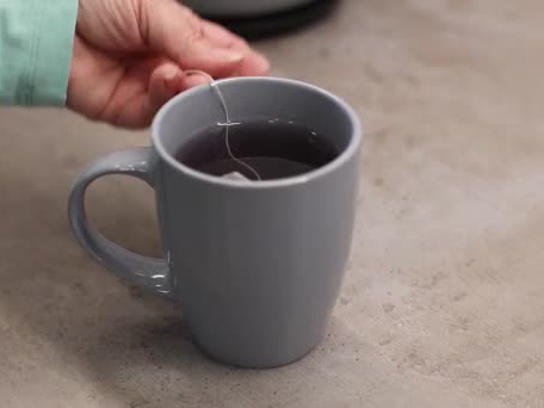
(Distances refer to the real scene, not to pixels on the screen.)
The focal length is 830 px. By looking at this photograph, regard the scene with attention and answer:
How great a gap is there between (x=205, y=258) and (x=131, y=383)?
95mm

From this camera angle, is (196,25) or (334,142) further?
(196,25)

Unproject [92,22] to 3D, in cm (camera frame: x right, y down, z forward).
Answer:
(-12, -12, 54)

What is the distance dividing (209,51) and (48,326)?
202mm

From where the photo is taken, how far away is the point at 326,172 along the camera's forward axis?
1.31 feet

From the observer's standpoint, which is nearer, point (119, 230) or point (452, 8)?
point (119, 230)

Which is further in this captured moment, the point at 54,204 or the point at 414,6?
the point at 414,6

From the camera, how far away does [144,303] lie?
20.5 inches

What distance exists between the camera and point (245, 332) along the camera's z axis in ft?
1.48

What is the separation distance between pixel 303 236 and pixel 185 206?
6 centimetres

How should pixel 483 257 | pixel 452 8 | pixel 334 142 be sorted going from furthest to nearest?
pixel 452 8 > pixel 483 257 > pixel 334 142

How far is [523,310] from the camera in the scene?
512 millimetres

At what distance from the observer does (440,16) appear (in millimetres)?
852

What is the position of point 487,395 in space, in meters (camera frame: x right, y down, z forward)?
(0.12, 0.10, 0.46)

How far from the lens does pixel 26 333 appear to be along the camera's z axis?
0.50 metres

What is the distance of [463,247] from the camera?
0.56 metres

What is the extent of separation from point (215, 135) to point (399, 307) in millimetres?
158

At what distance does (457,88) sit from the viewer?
0.74 meters

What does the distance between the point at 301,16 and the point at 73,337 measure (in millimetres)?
439

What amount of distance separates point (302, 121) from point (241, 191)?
0.10 metres

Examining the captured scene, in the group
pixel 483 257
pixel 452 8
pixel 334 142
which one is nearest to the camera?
pixel 334 142

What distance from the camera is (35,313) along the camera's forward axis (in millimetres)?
512

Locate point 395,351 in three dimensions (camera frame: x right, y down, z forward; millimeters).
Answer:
(72, 86, 485)
